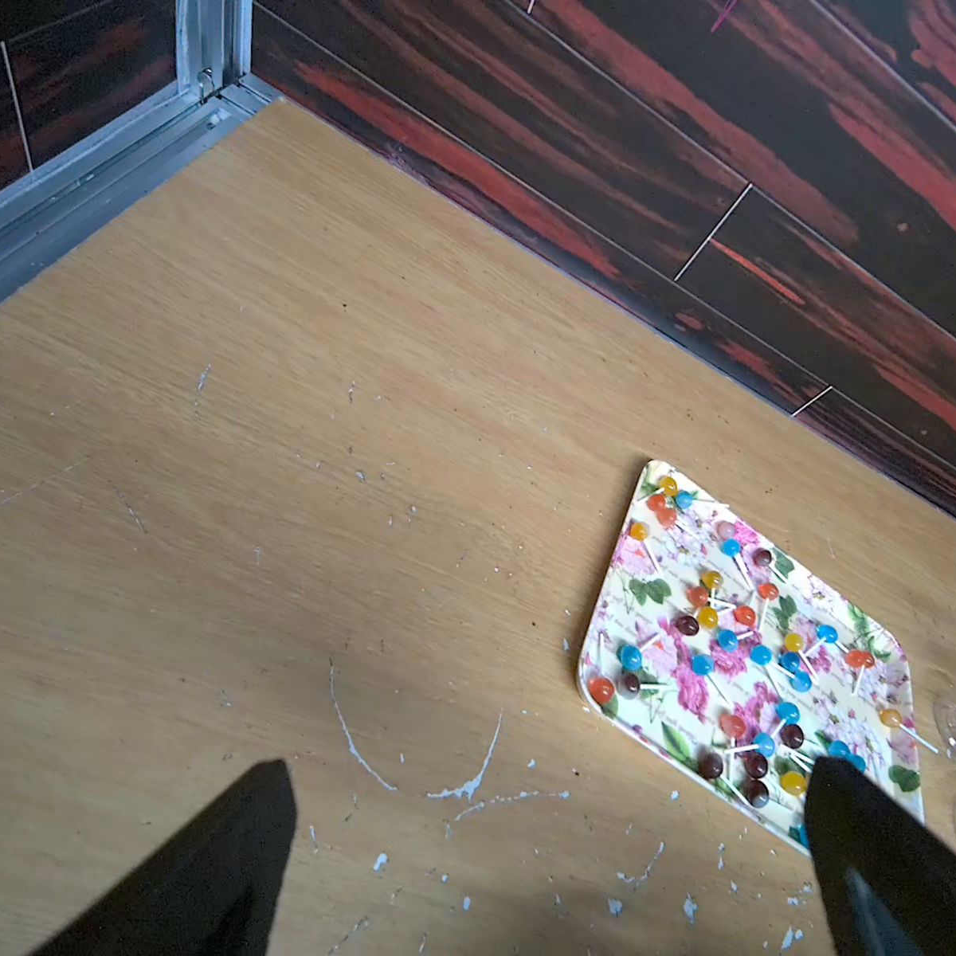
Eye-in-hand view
Operator: how far do I still have to push forward to be even with the candies @ 728,640
In cm, please.
Robot: 24 centimetres
Operator: How far to the side of the end effector does the candies @ 728,640 lie? In cm, please.
Robot: 14 centimetres to the right
